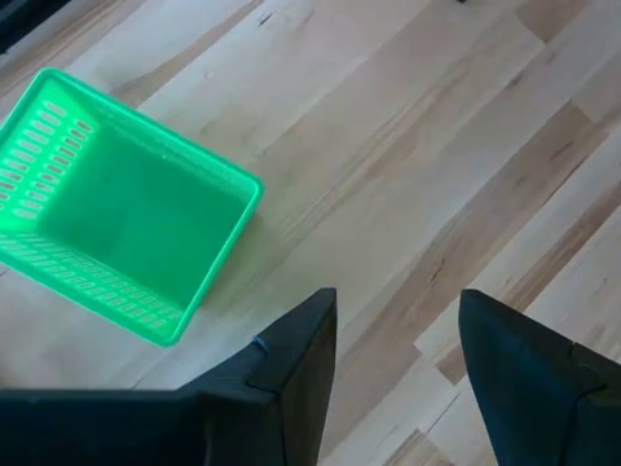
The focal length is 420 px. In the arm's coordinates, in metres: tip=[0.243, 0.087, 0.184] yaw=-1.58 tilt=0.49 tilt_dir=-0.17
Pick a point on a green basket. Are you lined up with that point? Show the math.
Green basket: at (98, 202)
Where the gripper would land: (360, 300)
Offset right in the image ≈ -0.188 m
Offset up in the image ≈ 0.070 m
Image right, in the arm's axes = (cos(yaw), sin(yaw)) = (cos(-1.58), sin(-1.58)) = (-0.009, -1.000)
Image up, in the arm's axes = (-sin(yaw), cos(yaw)) = (1.000, -0.009)
Move = offset right × image right + offset up × image up = -0.188 × (-0.009, -1.000) + 0.070 × (1.000, -0.009) = (0.072, 0.187) m
Goal = tip + move = (0.243, 0.087) + (0.072, 0.187) = (0.315, 0.274) m
Length of the move = √(0.072² + 0.187²) = 0.200 m
Lined up (within 0.02 m)? 0.200 ≥ 0.02, so no
